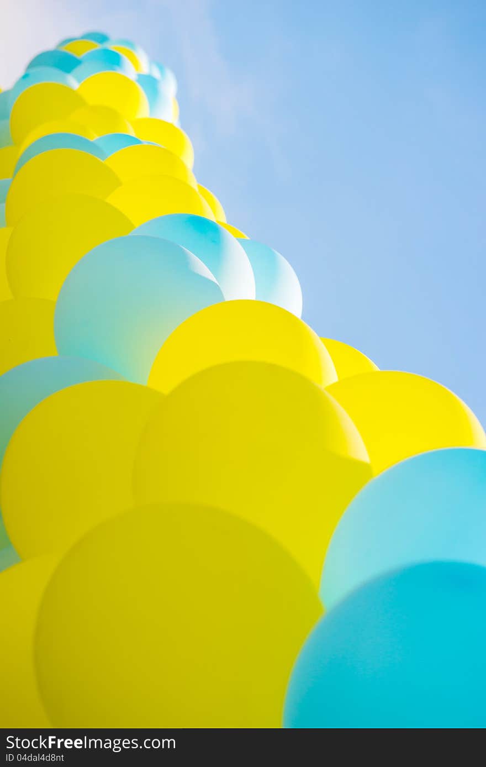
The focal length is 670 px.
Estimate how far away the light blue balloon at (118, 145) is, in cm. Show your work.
Opposite edges: (104, 156), (142, 141)
Physical size ≈ 21.6 cm
Size in the image = sqrt((142 - 104)^2 + (156 - 141)^2) = 41 px
Distance from the camera = focal length * physical size / size in the image = 670 * 21.6 / 41 = 353.0 cm
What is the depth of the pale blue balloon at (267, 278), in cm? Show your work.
Opposite edges: (239, 239), (300, 317)
Physical size ≈ 43.5 cm
Size in the image = sqrt((300 - 239)^2 + (317 - 239)^2) = 99 px
Distance from the camera = focal length * physical size / size in the image = 670 * 43.5 / 99 = 294.4 cm
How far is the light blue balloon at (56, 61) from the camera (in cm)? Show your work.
Opposite edges: (30, 60), (80, 64)
Physical size ≈ 34.9 cm
Size in the image = sqrt((80 - 30)^2 + (64 - 60)^2) = 50 px
Distance from the camera = focal length * physical size / size in the image = 670 * 34.9 / 50 = 467.7 cm
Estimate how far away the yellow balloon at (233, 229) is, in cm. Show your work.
Opposite edges: (218, 221), (244, 238)
Physical size ≈ 16.8 cm
Size in the image = sqrt((244 - 218)^2 + (238 - 221)^2) = 31 px
Distance from the camera = focal length * physical size / size in the image = 670 * 16.8 / 31 = 363.1 cm
